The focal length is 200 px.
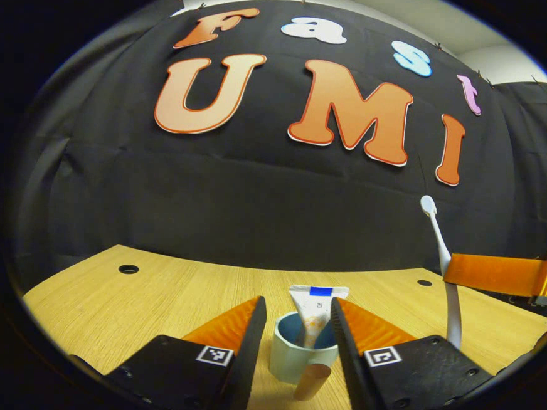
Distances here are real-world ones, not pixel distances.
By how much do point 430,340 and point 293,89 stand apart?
25.22 inches

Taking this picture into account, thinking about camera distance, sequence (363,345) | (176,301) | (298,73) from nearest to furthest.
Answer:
(363,345) < (176,301) < (298,73)

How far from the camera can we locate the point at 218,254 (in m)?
0.597

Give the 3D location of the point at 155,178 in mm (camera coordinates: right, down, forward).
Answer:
(-368, -94, 544)

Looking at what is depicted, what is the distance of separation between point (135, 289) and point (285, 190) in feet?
1.617

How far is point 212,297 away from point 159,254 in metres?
0.311

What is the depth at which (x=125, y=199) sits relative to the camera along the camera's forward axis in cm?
54.8

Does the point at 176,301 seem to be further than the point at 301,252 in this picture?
No

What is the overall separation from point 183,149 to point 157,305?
466 millimetres

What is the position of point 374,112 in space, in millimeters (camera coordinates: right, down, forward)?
(306, -336, 508)

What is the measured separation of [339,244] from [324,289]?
47.3cm

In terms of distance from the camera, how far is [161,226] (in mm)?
575

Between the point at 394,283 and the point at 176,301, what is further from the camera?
the point at 394,283

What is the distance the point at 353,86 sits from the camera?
492 millimetres

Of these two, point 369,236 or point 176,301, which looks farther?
point 369,236

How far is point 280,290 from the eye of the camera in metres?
0.481

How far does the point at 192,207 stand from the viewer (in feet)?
1.854

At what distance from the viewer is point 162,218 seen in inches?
22.45

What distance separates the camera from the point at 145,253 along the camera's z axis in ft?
1.851

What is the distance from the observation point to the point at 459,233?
46.7 cm

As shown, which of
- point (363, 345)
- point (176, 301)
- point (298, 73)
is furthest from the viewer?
point (298, 73)

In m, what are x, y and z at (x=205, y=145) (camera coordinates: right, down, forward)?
(-0.197, -0.193, 0.528)

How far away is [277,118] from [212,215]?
0.363 meters
